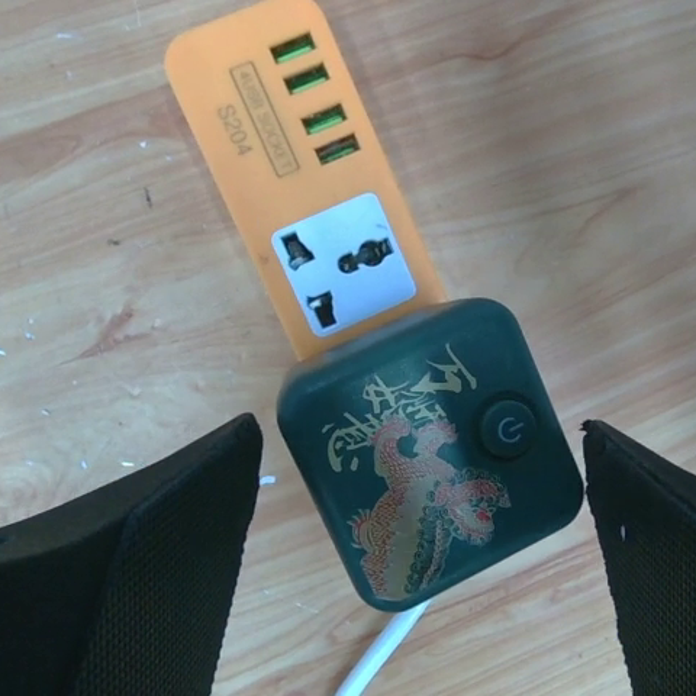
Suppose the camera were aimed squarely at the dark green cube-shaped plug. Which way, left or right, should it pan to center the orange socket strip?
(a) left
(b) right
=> (a) left
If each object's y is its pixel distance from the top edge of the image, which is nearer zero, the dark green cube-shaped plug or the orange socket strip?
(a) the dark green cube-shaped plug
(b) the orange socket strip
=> (b) the orange socket strip
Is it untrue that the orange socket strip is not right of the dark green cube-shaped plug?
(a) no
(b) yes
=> (a) no
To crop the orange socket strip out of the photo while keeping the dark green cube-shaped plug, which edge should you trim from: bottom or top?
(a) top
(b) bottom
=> (a) top
